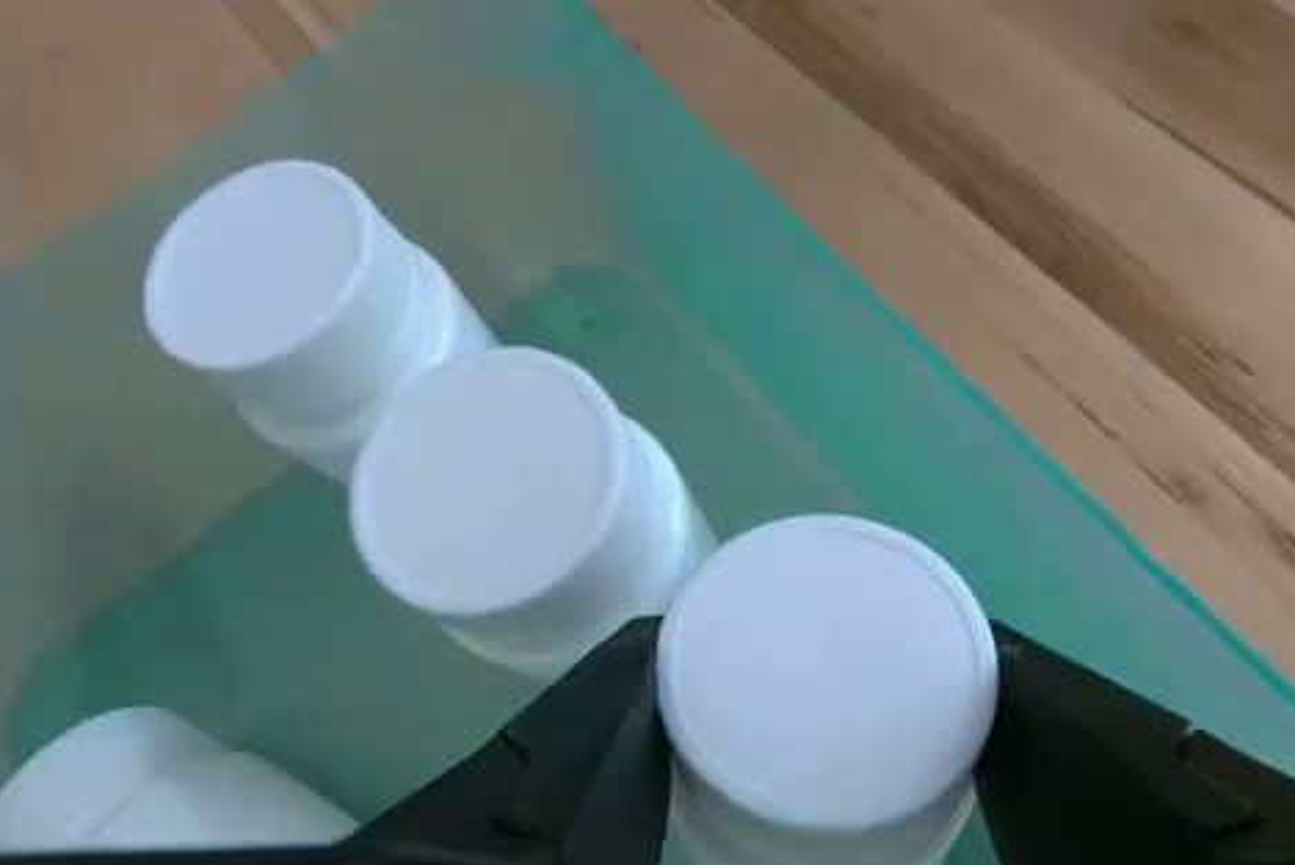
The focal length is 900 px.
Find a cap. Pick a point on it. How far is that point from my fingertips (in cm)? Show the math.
Where the fingertips would meet: pixel (831, 651), depth: about 10.9 cm
Cap: pixel (824, 645), depth: about 9.3 cm
Forward = object depth - fingertip depth = 9.3 - 10.9 = -1.6 cm
Right of the fingertips: about -0.2 cm
Down from the fingertips: about -0.3 cm
Straight-line distance = sqrt(forward^2 + right^2 + down^2) = sqrt((-1.6)^2 + (-0.2)^2 + (-0.3)^2) = 1.6 cm
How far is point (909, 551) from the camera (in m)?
0.10
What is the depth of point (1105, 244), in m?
0.19
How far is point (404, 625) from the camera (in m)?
0.18
